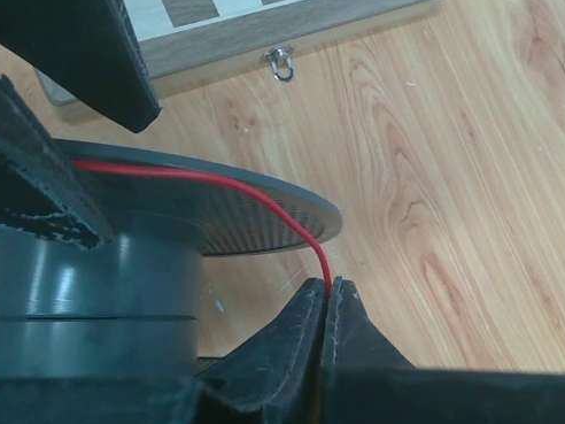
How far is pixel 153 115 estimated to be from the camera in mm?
159

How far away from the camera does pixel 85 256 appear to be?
153mm

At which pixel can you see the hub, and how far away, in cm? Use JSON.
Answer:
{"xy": [90, 293], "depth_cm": 15.3}

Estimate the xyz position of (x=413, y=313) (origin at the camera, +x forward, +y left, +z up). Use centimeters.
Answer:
(33.9, -9.4, -7.2)

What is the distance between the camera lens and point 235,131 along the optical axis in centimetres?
34.0

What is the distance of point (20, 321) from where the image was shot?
149 mm

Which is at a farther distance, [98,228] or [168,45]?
[168,45]

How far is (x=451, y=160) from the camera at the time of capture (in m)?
0.371

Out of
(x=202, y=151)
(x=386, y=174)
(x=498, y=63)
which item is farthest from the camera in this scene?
(x=498, y=63)

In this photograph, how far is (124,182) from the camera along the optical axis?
14.7 centimetres

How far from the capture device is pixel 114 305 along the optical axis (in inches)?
6.16

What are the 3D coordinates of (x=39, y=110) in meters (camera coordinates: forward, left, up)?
(0.316, 0.144, 0.060)

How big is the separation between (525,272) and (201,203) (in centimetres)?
29.9

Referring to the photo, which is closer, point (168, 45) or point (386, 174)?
point (168, 45)

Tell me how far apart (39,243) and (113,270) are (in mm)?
21

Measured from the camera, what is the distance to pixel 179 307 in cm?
17.5

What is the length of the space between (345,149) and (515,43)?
0.193m

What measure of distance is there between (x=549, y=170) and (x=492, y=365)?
0.170m
